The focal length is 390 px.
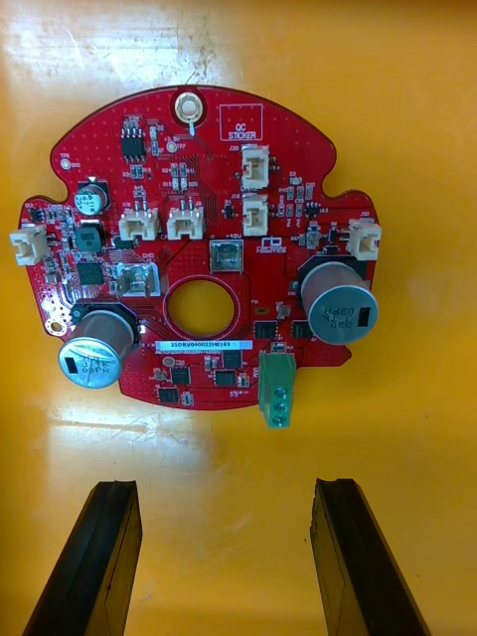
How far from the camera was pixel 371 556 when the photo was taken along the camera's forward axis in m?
0.077

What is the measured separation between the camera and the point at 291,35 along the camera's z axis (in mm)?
89

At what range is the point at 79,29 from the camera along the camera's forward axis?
89mm

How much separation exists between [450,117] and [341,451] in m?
0.104

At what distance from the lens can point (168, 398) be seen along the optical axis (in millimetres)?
123

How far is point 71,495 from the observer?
14.0 centimetres

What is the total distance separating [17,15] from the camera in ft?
0.290

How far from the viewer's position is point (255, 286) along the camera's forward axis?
10.4 cm

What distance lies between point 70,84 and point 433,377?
0.427 ft

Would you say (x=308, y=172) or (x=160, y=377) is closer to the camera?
(x=308, y=172)

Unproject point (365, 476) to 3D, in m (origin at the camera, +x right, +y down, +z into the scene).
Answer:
(0.048, 0.059, 0.136)

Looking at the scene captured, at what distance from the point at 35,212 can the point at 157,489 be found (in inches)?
3.97

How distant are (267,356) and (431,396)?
0.056 meters

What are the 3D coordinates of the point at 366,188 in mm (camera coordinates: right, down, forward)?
(36, -31, 101)

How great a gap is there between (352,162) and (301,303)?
3.9 centimetres

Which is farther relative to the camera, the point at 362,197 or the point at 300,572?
the point at 300,572

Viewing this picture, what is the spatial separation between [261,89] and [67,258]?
0.064 m

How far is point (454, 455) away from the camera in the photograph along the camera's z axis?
0.432 feet

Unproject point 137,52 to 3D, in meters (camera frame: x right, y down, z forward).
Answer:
(-0.021, -0.060, 0.091)

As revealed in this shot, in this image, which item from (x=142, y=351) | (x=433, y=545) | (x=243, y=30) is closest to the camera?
(x=243, y=30)

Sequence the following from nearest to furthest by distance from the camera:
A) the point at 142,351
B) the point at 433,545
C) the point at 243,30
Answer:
1. the point at 243,30
2. the point at 142,351
3. the point at 433,545

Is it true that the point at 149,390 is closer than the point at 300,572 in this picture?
Yes

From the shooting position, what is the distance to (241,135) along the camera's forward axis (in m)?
0.086
